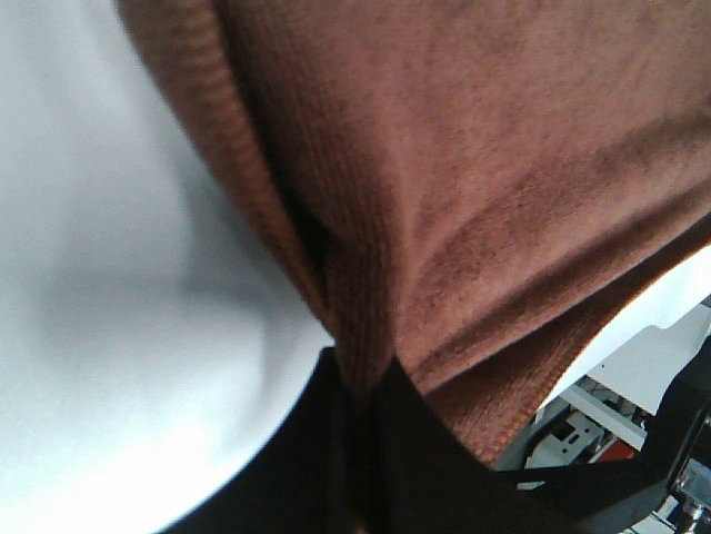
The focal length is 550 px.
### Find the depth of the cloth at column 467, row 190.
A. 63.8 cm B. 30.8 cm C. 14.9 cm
C

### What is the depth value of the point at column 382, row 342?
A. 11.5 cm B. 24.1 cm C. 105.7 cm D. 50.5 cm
A

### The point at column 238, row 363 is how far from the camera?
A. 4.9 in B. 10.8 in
A

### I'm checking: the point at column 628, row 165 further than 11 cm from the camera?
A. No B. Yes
B

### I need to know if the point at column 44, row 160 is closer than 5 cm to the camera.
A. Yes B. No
B

